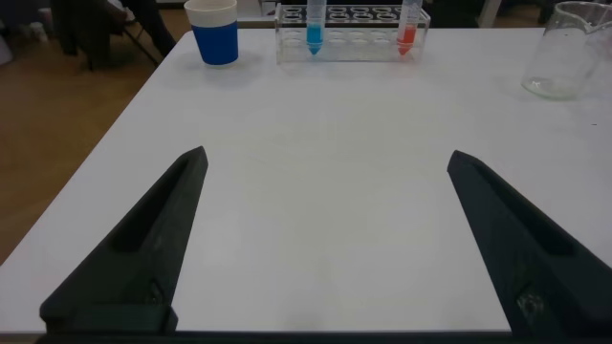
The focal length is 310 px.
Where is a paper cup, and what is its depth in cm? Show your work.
Position in the image: (211, 13)
Edges: (194, 33), (236, 32)
Size in the image = sqrt((236 - 194)^2 + (33 - 32)^2) = 42 px
Actual size: about 6.2 cm
Depth = focal length * actual size / size in the image = 310 * 6.2 / 42 = 45.8 cm
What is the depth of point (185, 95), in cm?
43.9
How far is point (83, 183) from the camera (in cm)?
31.6
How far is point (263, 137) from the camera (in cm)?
37.0
